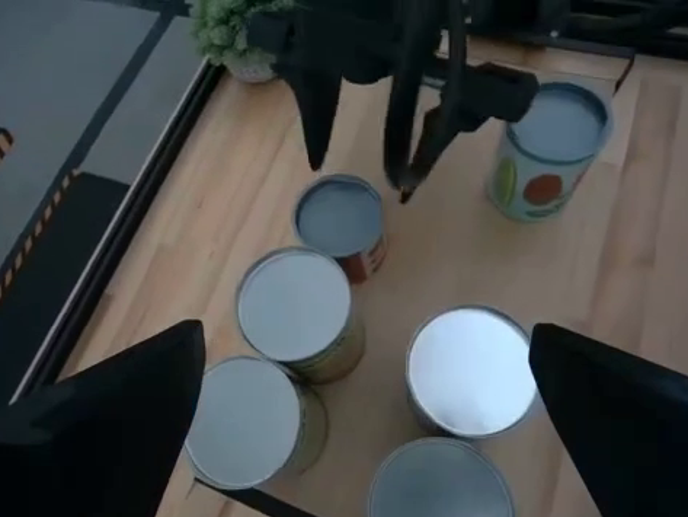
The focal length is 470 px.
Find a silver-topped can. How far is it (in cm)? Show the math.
Location: (469, 373)
Edges: (459, 308), (480, 437)
Span in the image = sqrt((480 - 459)**2 + (437 - 308)**2) = 131 px
Actual span ~ 6.5 cm
Distance = focal length * actual span / span in the image = 470 * 6.5 / 131 = 23.3 cm
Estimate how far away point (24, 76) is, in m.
1.967
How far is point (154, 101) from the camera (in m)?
1.803
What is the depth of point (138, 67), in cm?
188.2
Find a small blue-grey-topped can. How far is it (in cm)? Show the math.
Location: (553, 143)
Edges: (507, 125), (582, 175)
Span in the image = sqrt((582 - 507)**2 + (175 - 125)**2) = 90 px
Actual span ~ 5.7 cm
Distance = focal length * actual span / span in the image = 470 * 5.7 / 90 = 29.8 cm
